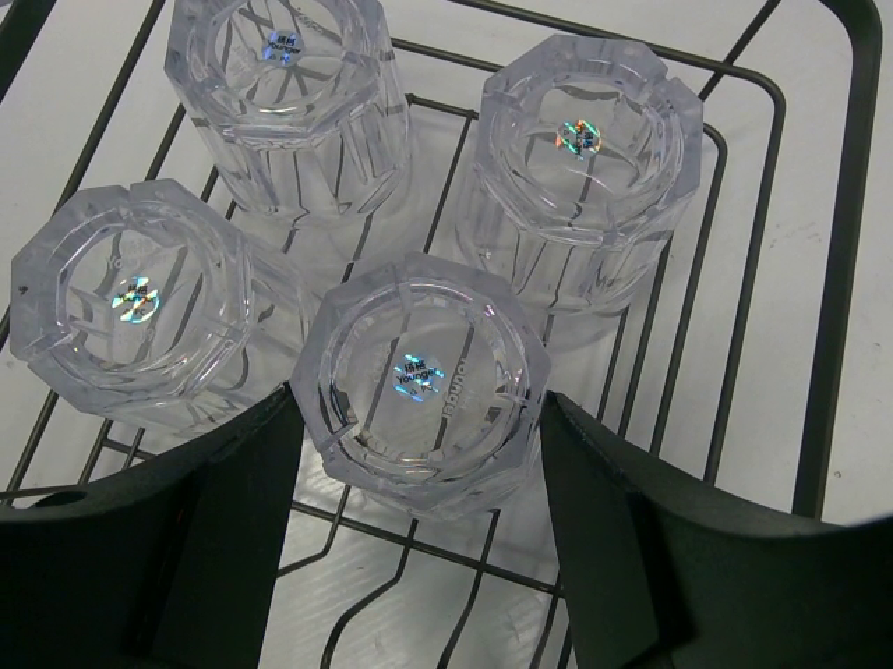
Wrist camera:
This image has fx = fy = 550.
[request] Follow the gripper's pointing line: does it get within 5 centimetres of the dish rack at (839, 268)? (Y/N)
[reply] N.
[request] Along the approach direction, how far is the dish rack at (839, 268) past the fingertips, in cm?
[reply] Estimated 2.8 centimetres.
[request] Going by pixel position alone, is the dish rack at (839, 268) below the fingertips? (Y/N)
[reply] N.
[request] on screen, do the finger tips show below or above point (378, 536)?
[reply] In the shot, the finger tips are above point (378, 536).
